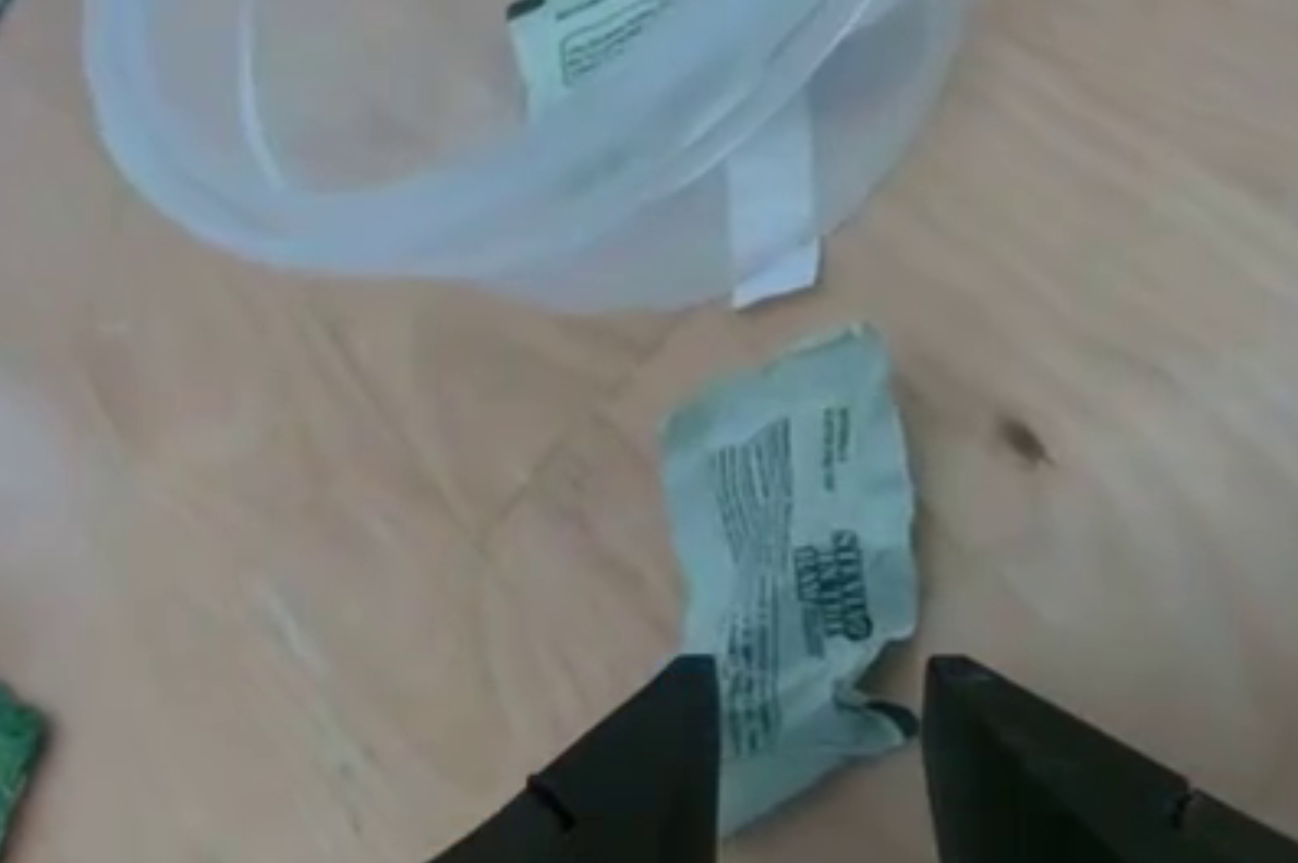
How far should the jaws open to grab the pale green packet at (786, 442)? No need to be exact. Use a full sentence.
A gripper closing on the pale green packet at (786, 442) needs an opening of about 3 cm.
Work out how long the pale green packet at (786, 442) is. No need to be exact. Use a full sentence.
The overall length of the pale green packet at (786, 442) works out to 5 cm.
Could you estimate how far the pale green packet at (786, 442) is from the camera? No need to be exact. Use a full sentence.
The distance between the lens and the pale green packet at (786, 442) is 12 cm.
